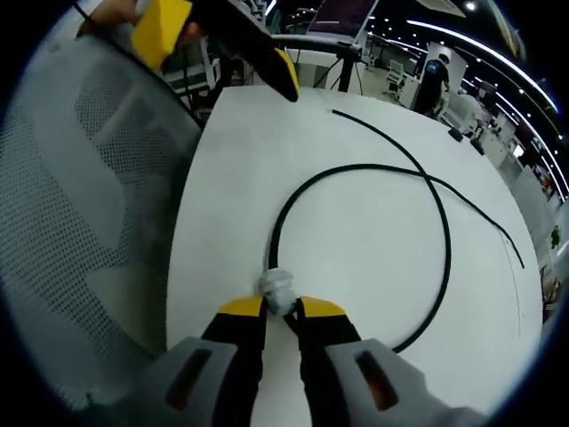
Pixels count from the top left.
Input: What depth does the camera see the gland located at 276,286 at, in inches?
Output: Its depth is about 4.6 in.
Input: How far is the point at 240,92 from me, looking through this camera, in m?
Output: It's about 0.366 m away.
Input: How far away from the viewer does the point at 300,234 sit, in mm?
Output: 164 mm or so.
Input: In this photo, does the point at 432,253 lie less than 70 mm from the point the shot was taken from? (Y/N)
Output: N
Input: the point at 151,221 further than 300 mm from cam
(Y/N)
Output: N
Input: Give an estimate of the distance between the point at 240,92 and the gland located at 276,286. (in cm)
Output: Around 43.1 cm.
